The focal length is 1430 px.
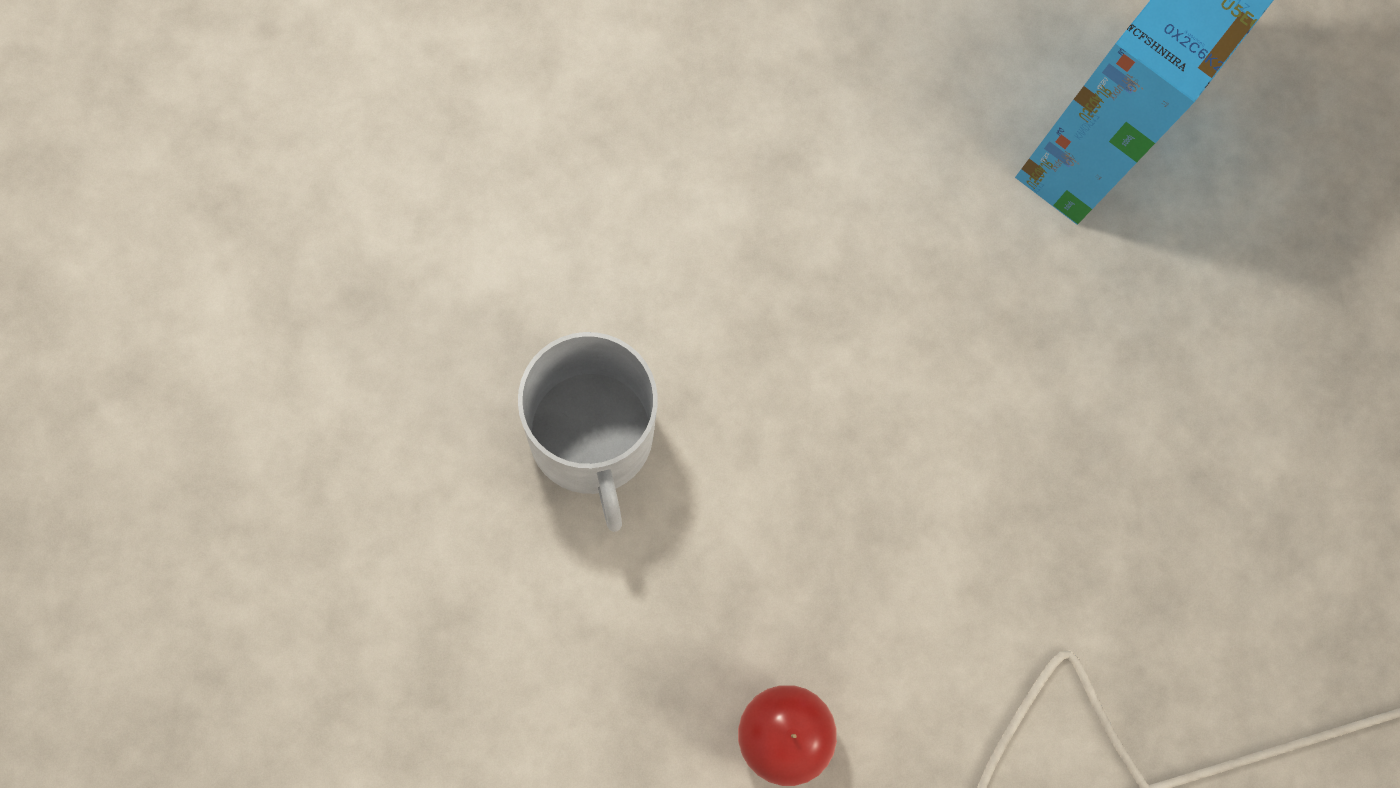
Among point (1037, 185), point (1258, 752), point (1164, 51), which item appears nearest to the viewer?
point (1164, 51)

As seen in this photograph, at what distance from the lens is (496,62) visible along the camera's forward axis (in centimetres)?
110.9

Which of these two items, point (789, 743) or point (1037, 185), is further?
point (1037, 185)

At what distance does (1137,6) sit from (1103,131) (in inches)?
9.13

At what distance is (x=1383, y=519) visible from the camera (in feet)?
3.516

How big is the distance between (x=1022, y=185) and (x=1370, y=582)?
1.289ft

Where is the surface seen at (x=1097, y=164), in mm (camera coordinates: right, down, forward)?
(282, -163, 1016)

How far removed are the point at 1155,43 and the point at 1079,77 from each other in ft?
0.816

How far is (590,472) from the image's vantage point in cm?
94.8

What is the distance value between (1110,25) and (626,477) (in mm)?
536

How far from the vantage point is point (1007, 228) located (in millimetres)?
1104

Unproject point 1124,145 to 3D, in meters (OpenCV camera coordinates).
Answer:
(0.289, -0.169, 0.974)

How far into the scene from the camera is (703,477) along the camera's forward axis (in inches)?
41.29

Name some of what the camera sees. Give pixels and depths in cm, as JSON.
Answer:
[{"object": "box", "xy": [1135, 98], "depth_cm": 92.1}]

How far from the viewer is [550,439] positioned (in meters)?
1.044

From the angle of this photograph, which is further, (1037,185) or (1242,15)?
(1037,185)

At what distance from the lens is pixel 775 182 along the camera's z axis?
43.36 inches

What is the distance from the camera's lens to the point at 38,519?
1.015 metres
